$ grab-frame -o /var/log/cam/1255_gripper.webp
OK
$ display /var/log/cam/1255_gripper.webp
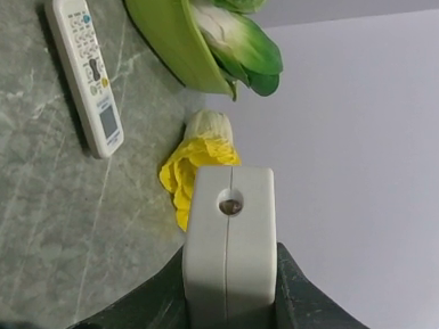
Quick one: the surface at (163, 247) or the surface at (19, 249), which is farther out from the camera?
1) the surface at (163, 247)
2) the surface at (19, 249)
1
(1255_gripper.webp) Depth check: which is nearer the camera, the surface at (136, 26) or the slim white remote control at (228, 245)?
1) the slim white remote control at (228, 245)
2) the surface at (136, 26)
1
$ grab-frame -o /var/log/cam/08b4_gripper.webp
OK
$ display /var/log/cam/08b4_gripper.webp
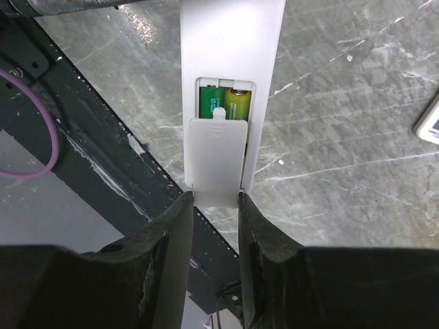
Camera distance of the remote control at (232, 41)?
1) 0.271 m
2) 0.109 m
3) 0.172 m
2
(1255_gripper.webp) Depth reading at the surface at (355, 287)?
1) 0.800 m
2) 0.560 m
1
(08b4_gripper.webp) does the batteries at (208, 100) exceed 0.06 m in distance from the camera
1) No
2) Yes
2
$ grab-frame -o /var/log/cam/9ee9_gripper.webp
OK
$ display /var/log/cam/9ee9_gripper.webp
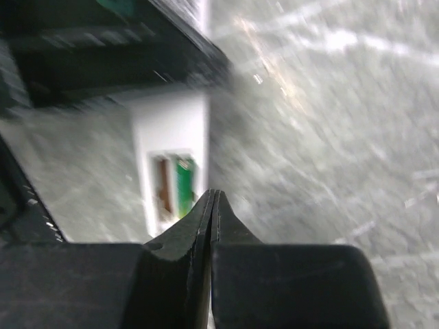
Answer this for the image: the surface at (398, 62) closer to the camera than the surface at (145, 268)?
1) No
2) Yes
1
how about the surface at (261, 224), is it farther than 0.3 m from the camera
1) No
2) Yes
1
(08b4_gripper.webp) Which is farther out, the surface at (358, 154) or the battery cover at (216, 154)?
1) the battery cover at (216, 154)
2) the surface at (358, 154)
2
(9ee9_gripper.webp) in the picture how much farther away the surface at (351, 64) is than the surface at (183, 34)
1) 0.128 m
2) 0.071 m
2
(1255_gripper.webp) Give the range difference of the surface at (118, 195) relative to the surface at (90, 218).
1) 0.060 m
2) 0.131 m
1
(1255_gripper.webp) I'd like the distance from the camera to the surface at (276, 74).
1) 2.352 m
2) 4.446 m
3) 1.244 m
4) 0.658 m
4
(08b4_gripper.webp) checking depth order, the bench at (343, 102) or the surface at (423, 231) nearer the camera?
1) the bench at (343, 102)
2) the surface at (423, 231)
1
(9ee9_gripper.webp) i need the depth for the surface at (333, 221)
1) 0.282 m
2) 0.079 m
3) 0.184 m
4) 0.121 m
3
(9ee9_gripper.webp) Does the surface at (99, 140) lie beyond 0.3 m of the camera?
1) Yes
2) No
2
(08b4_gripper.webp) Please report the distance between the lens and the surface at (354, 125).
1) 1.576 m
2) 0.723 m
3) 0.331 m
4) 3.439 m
3
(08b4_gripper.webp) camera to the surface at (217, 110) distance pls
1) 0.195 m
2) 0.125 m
2
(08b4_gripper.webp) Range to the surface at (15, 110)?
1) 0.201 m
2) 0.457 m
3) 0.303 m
3
